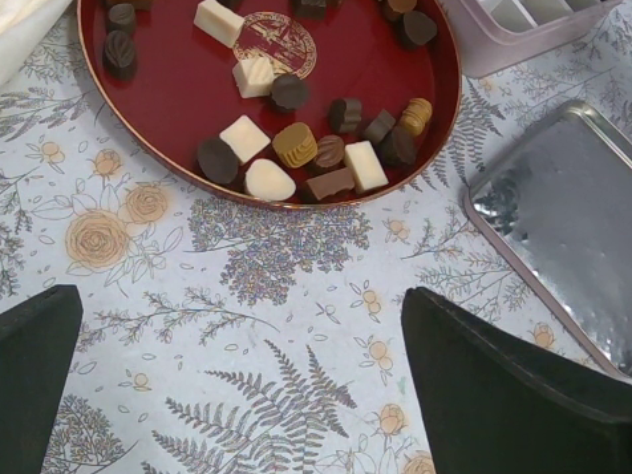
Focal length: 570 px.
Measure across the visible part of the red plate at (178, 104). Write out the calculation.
True size ≈ 29.6 cm
Edges: (85, 52), (456, 52)
Size in the image = 456 - 85 = 371 px
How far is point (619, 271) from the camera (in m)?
0.449
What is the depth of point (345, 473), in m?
0.344
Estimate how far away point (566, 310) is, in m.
0.418
